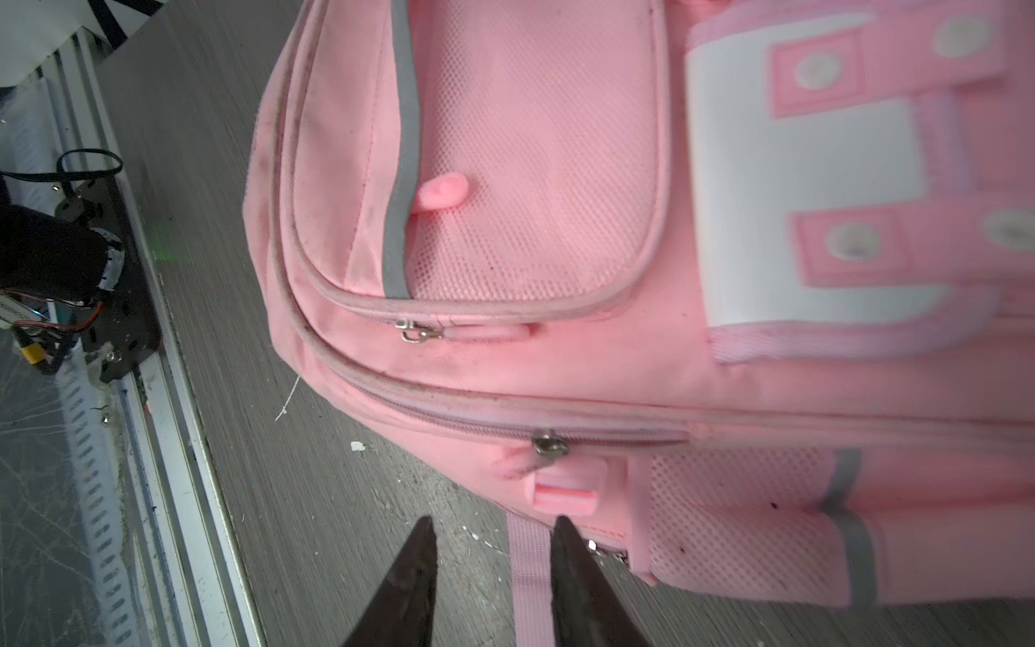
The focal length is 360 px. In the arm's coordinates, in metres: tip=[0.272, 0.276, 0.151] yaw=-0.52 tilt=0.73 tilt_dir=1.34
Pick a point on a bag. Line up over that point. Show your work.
Bag: at (731, 369)
Where the gripper would land: (523, 494)
Gap right in the picture ≈ 0.070 m
Gap up in the picture ≈ 0.040 m
Picture right, in the arm's axes = (cos(yaw), sin(yaw)) = (cos(-0.52), sin(-0.52)) = (0.868, -0.497)
Picture up, in the arm's axes = (-sin(yaw), cos(yaw)) = (0.497, 0.868)
Move = gap right × picture right + gap up × picture up = 0.070 × (0.868, -0.497) + 0.040 × (0.497, 0.868) = (0.081, 0.000) m
Goal = tip + move = (0.272, 0.276) + (0.081, 0.000) = (0.353, 0.276) m
Distance to move = √(0.081² + 0.000²) = 0.081 m
Already lined up (within 0.02 m)? 0.081 ≥ 0.02, so no
